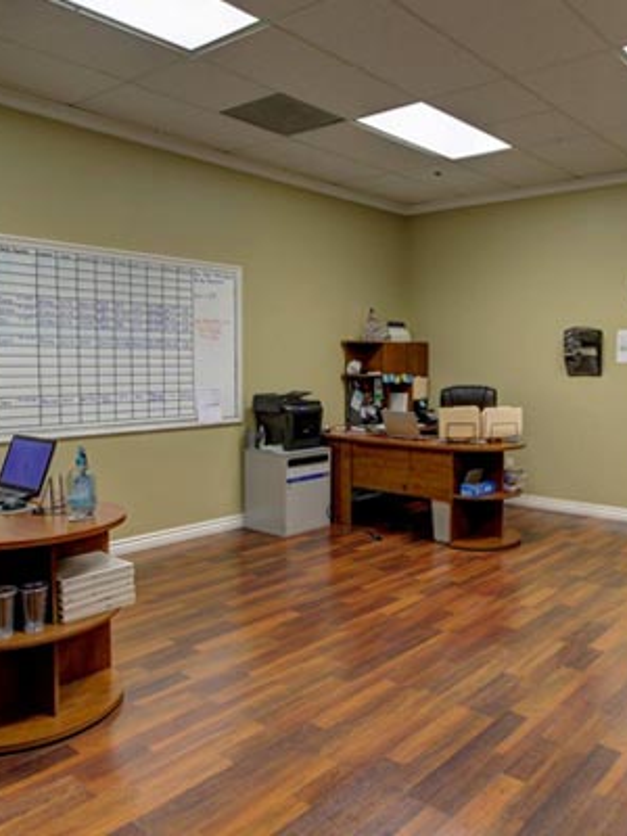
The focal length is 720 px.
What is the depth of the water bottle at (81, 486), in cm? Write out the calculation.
Opposite edges: (81, 446), (81, 518)
Real size: about 28.8 cm
Size in the image = 518 - 446 = 72 px
Depth = focal length * real size / size in the image = 720 * 28.8 / 72 = 288.0 cm
